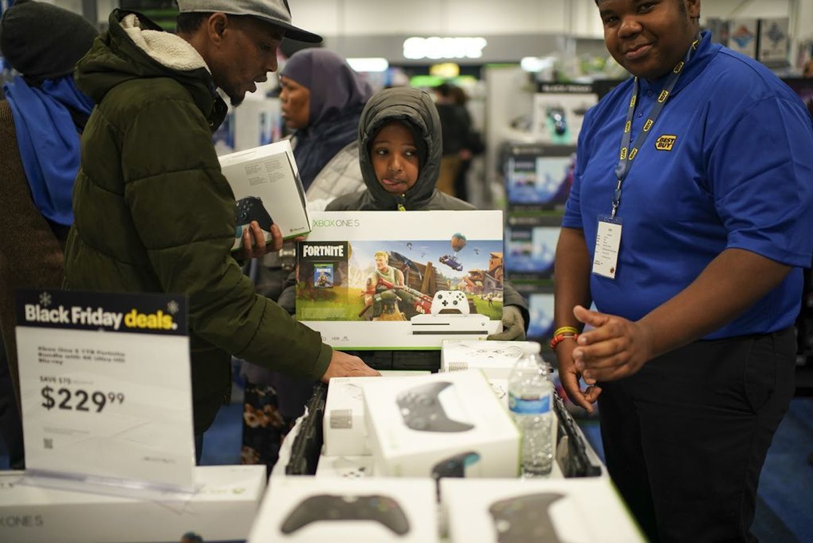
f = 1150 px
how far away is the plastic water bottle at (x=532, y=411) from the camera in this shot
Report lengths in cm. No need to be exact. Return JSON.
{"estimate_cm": 160}

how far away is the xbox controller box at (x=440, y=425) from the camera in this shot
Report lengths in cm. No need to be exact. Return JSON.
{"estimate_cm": 154}

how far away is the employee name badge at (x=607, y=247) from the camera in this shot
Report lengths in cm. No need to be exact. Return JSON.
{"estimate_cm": 184}

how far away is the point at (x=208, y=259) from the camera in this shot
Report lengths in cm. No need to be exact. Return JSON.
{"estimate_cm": 168}

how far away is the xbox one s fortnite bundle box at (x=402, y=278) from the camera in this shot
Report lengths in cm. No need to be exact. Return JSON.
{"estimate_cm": 204}

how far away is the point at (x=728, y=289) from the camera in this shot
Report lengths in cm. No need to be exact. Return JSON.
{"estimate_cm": 165}

